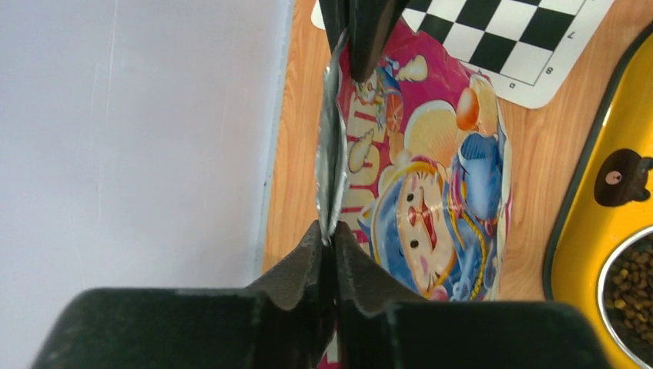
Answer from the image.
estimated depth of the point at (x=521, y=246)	35.5cm
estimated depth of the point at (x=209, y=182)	46.1cm
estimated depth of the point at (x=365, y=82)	14.5cm
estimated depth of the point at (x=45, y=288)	32.0cm
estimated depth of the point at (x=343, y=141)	11.7cm
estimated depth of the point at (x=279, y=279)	8.3cm
